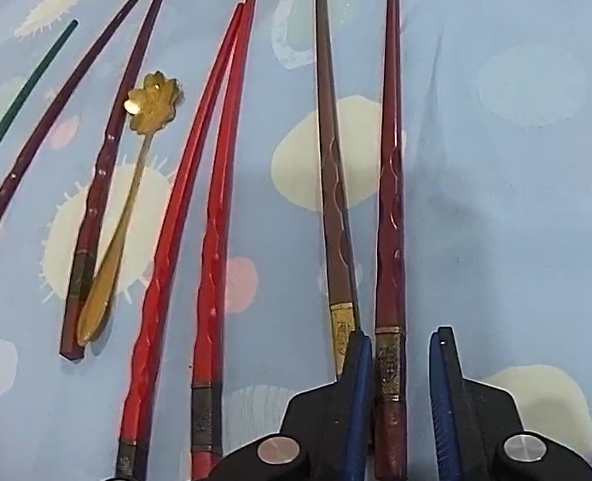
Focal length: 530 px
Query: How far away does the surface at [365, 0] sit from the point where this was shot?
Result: I'd estimate 21.7 cm.
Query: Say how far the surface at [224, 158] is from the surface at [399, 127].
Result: Looks like 6.4 cm.
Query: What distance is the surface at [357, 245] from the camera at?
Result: I'd estimate 15.7 cm.
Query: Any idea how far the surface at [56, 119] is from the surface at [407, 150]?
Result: I get 18.5 cm.
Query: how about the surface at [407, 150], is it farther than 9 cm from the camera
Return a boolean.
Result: True
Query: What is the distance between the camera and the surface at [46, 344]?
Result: The camera is 17.9 cm from the surface at [46, 344].
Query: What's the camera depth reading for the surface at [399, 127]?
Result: 17.3 cm from the camera.
